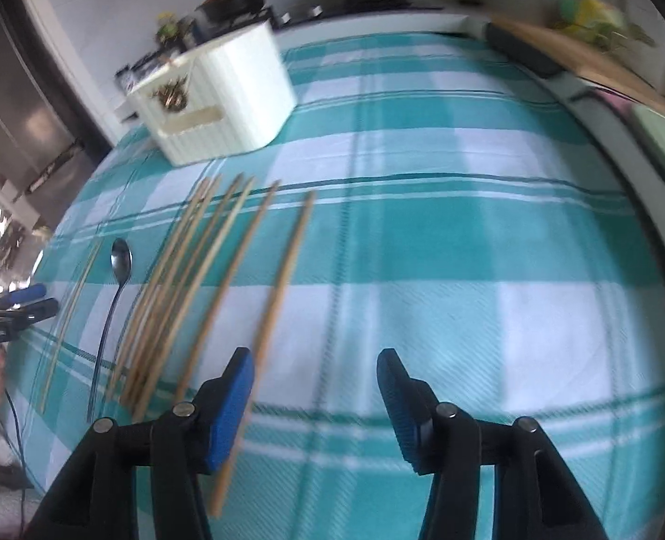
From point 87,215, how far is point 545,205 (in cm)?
59.6

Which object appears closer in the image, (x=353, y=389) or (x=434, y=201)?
(x=353, y=389)

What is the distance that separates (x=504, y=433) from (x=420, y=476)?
6.4 cm

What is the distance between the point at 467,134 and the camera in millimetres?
234

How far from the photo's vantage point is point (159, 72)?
0.264 m

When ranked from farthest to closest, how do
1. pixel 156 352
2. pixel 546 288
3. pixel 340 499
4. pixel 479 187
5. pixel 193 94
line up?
1. pixel 193 94
2. pixel 479 187
3. pixel 156 352
4. pixel 546 288
5. pixel 340 499

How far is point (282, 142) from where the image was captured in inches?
11.34

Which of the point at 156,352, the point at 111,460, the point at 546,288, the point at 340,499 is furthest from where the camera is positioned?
the point at 156,352

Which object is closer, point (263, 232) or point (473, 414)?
point (473, 414)

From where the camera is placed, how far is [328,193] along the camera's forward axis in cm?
22.4

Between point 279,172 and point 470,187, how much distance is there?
0.168 m

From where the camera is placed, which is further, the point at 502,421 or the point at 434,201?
the point at 434,201

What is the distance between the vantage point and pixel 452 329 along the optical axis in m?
0.146

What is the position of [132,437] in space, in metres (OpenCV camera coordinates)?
(-0.060, 0.051, 0.060)

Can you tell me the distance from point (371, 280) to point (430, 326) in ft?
0.147

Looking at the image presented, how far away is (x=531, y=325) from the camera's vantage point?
134 millimetres

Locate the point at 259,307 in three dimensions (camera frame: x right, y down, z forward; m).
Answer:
(-0.047, 0.024, 0.180)

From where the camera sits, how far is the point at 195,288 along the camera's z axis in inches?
7.78

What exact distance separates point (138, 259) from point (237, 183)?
126mm

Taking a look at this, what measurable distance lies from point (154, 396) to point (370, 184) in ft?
0.740

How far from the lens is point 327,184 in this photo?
0.230m

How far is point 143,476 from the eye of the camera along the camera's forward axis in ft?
0.399

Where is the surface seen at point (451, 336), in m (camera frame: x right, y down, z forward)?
(0.065, 0.035, 0.144)
